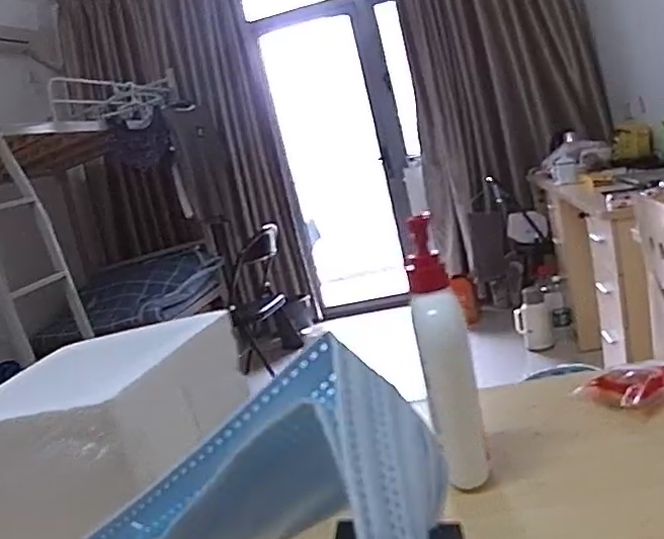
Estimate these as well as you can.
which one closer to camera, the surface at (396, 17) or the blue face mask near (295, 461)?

The blue face mask near (295, 461).

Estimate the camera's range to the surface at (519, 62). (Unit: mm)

3397 mm.

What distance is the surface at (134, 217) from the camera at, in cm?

406.8 cm.

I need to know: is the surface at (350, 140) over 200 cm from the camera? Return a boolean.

True

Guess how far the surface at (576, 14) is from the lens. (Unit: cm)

325.6 cm.

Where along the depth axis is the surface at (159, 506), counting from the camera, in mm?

138 mm.

